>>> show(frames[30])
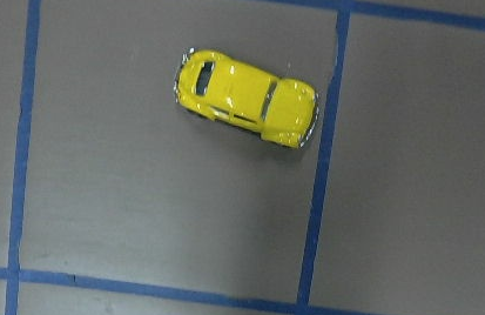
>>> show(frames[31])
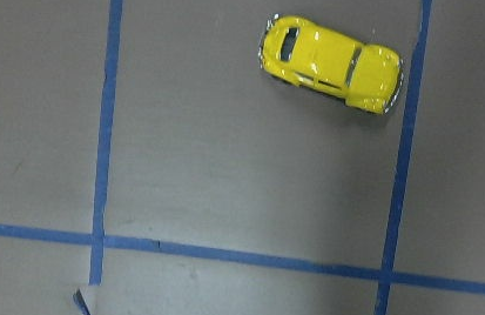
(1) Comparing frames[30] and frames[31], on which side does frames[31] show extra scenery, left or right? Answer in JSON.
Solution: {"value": "left"}
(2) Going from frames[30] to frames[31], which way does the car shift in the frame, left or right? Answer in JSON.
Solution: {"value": "right"}
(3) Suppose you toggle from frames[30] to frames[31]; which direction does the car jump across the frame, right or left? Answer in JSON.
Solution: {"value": "right"}
